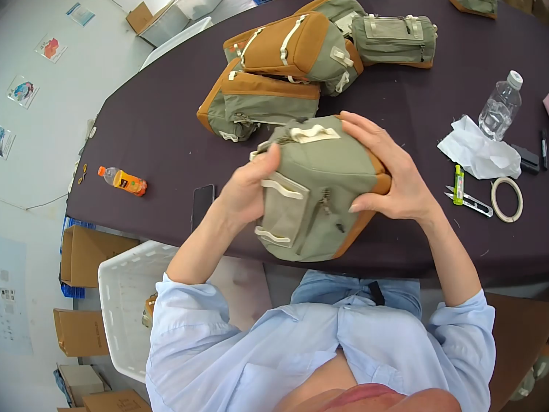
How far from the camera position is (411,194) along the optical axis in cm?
23.0

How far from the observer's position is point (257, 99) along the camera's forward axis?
41.3 centimetres

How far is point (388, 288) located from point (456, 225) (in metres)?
0.256

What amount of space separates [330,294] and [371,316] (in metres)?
0.268

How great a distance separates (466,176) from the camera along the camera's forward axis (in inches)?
12.58

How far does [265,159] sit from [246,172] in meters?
0.027

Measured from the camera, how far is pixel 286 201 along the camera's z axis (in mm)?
274

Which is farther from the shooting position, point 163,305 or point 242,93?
point 242,93

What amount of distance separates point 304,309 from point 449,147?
42.2 centimetres

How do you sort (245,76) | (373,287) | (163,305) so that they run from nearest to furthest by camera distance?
(163,305), (245,76), (373,287)

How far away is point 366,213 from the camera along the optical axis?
0.924ft

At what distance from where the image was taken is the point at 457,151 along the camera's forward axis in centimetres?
34.0

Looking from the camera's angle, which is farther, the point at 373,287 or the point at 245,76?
the point at 373,287

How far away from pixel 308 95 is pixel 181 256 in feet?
1.233

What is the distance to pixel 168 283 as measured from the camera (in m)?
0.323

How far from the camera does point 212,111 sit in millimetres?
513

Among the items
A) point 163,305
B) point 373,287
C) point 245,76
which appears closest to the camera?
point 163,305

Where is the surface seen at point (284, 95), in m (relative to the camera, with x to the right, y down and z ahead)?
(0.020, -0.215, 0.402)

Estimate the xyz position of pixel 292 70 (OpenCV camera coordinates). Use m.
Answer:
(0.030, -0.223, 0.323)

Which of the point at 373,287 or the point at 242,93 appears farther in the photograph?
the point at 373,287

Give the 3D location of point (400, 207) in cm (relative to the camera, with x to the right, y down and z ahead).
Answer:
(14.4, 0.2, 23.0)

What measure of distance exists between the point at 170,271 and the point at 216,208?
157 mm

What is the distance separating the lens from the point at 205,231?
31.0 cm
